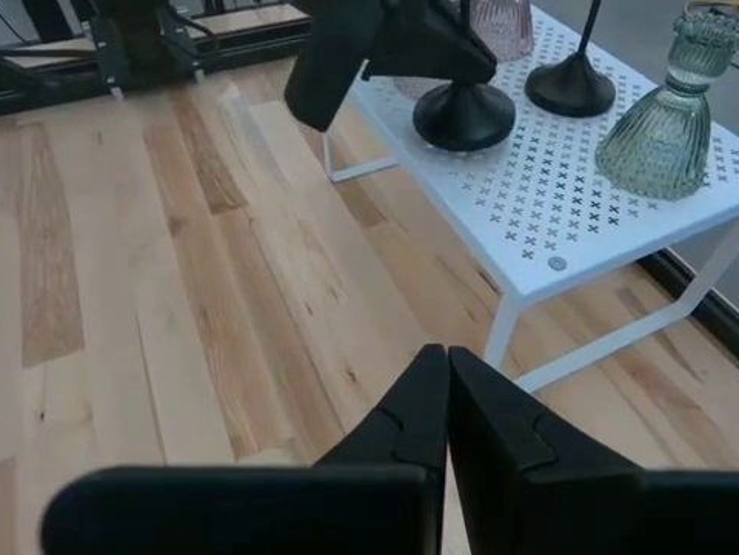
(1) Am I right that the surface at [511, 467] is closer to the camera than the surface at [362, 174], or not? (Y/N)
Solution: Y
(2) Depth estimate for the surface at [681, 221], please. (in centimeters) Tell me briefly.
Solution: Somewhere near 29.3cm.
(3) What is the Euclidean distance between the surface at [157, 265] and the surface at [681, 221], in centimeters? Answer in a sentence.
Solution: They're about 43.8cm apart.
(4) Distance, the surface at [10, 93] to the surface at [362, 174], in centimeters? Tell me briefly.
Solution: Just about 47.2cm.
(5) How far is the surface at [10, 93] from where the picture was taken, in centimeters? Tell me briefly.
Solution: 66.3cm or so.
